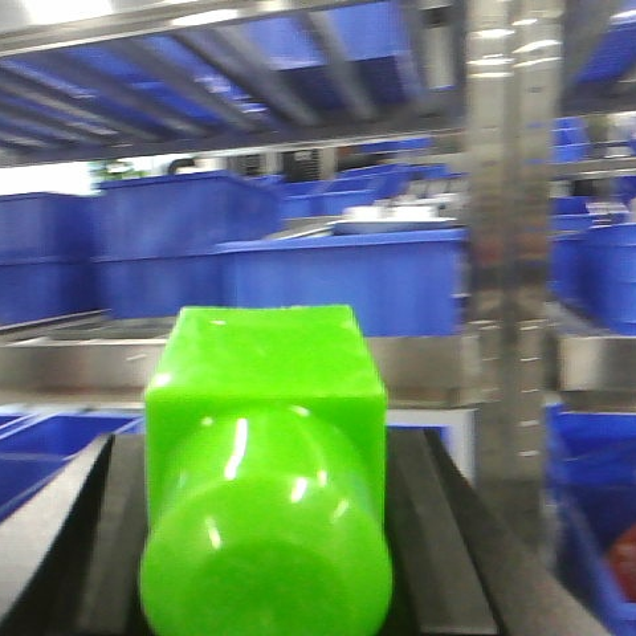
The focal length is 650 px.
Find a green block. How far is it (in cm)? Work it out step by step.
Pixel: (264, 424)
Edge pixels: (146, 470), (386, 470)
Apparent size = 386 - 146 = 240 px
True size ≈ 3.3 cm
Distance from the camera = focal length × true size / apparent size = 650 × 3.3 / 240 = 8.9 cm
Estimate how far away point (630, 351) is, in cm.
82.6
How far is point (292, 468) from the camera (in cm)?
7.9
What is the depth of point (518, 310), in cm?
84.3
